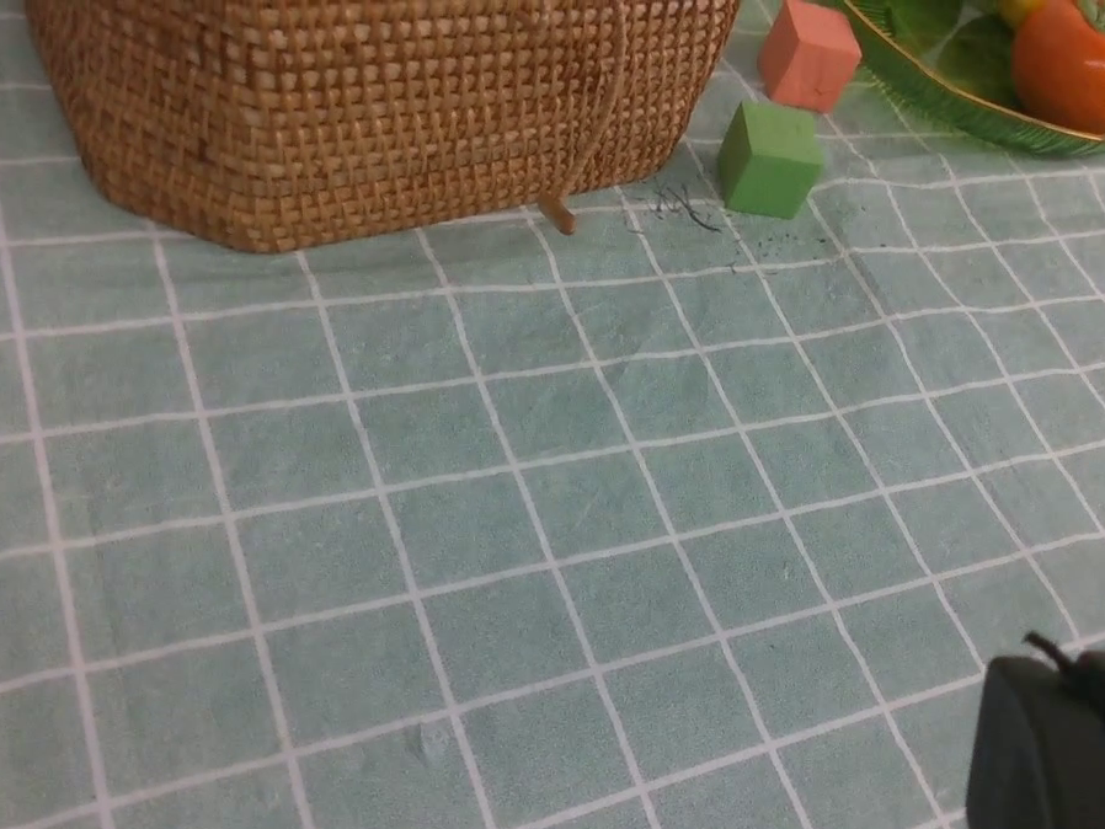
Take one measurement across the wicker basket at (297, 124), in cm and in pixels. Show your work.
Actual size ≈ 24.0 cm
Edge pixels: (70, 126), (684, 126)
Apparent size = 684 - 70 = 614 px
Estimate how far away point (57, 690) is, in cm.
30.9
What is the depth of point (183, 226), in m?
0.406
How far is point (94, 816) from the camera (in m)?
0.294
